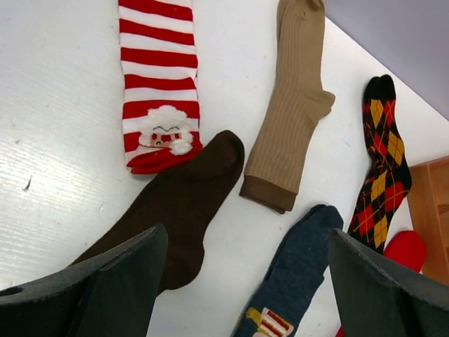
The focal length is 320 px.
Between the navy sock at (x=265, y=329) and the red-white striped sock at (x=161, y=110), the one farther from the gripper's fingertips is the navy sock.
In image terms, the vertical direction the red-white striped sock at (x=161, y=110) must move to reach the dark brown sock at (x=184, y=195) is down.
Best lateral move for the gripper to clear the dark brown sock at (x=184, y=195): right.
